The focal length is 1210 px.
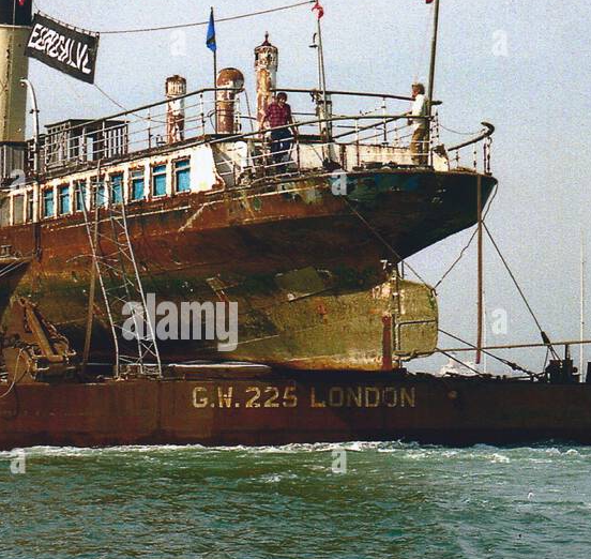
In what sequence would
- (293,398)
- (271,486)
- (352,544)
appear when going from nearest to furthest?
(352,544), (271,486), (293,398)

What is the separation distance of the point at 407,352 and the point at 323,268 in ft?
12.3

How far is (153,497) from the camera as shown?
2556 cm

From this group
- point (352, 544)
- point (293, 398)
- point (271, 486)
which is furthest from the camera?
point (293, 398)

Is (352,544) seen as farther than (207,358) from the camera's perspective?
No

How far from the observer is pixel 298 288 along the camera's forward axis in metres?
36.7

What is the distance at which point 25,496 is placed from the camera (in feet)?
84.3

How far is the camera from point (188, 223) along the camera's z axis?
36504mm

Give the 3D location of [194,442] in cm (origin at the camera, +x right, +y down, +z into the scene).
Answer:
(-296, 479, 3515)

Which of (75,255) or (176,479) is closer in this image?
(176,479)

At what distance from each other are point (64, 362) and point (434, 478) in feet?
44.7

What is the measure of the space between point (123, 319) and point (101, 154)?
6322 millimetres

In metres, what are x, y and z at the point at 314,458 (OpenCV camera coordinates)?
(0.52, 4.93, 33.14)

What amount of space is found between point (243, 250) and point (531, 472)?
34.6 ft

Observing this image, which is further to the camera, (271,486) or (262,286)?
(262,286)

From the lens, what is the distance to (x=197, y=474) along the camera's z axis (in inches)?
1164

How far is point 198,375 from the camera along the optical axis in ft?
119

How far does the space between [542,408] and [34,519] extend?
20.5 m

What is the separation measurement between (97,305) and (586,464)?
1631 centimetres

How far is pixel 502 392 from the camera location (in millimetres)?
37778

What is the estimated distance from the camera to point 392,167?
3521 centimetres

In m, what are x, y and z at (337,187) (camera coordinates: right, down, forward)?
(1.15, -2.53, 34.12)

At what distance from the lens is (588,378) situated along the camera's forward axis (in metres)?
40.8
